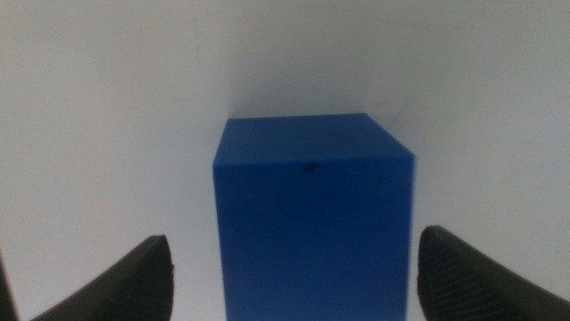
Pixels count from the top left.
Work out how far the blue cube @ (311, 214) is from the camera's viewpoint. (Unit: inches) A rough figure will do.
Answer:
It's 4 inches away.
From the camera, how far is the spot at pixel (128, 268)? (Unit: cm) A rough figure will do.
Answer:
10 centimetres.
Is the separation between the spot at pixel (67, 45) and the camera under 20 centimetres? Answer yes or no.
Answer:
yes
